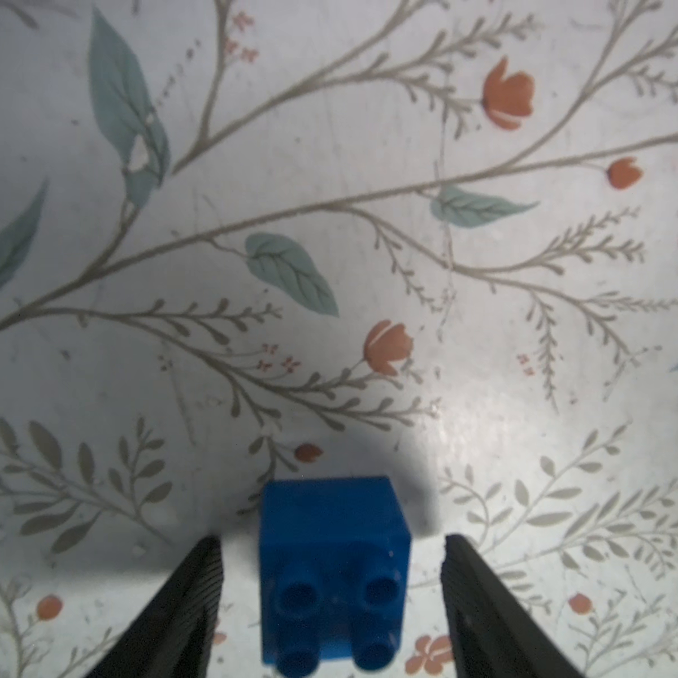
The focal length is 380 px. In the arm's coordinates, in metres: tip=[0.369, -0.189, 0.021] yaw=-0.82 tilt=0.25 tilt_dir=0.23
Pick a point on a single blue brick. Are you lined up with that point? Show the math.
Single blue brick: at (333, 563)
Where the gripper would land: (328, 553)
Offset right in the image: about 0.000 m
Offset up in the image: about 0.010 m (as if seen from straight overhead; perspective puts the point's pixel below the landing spot)
Image right, in the arm's axes = (cos(yaw), sin(yaw)) = (cos(-0.82), sin(-0.82)) = (0.682, -0.731)
Image up, in the arm's axes = (-sin(yaw), cos(yaw)) = (0.731, 0.682)
Move = offset right * image right + offset up * image up = 0.000 * (0.682, -0.731) + 0.010 * (0.731, 0.682) = (0.007, 0.007) m
Target = tip + move = (0.369, -0.189) + (0.007, 0.007) = (0.376, -0.182) m
Distance to move = sqrt(0.007^2 + 0.007^2) = 0.010 m
Lined up (within 0.02 m)? 0.010 < 0.02, so yes
